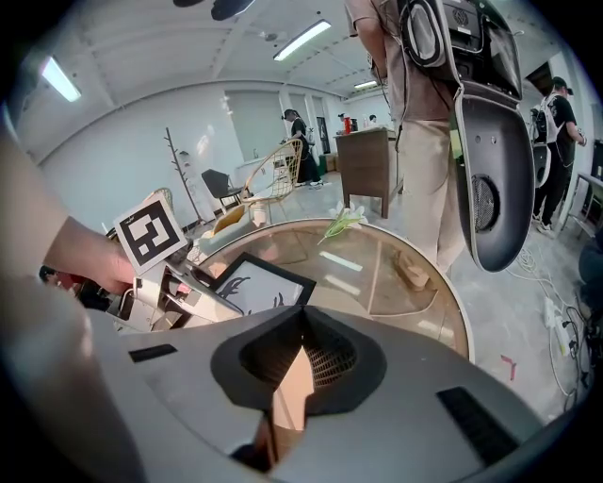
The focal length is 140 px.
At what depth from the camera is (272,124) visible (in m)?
2.973

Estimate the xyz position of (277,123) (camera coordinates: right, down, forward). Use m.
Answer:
(-0.642, -2.851, 3.041)

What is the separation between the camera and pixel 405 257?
0.261 metres

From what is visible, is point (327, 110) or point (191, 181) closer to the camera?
point (191, 181)

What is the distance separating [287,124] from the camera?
320.4 centimetres

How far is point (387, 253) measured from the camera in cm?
30.9

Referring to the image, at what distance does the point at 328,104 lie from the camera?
3491mm

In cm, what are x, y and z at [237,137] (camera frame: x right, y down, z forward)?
(-137.0, -207.5, 251.1)

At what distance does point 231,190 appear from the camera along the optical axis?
1.846 meters

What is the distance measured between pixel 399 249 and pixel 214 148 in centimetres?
323.6

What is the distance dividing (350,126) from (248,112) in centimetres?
275.0

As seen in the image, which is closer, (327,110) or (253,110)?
(253,110)

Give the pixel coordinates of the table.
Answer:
(377, 274)

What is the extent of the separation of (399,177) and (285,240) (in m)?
1.546

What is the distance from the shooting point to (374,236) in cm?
32.3

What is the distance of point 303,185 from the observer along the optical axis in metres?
3.002

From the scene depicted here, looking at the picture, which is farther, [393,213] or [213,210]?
[213,210]

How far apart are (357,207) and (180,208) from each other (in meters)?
2.928
